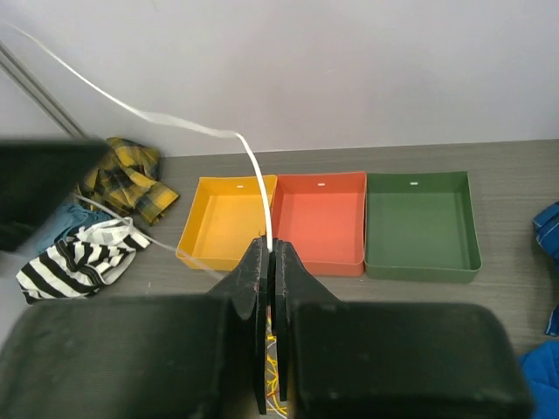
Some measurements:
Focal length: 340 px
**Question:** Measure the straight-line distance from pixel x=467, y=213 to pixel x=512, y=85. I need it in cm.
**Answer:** 24.4

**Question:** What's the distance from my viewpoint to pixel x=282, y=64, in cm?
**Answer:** 65.0

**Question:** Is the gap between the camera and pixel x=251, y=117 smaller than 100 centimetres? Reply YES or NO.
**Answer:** YES

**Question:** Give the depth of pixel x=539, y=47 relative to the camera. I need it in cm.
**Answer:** 54.9

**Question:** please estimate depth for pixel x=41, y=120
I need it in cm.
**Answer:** 81.3

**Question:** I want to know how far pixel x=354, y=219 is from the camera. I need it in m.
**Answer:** 0.696

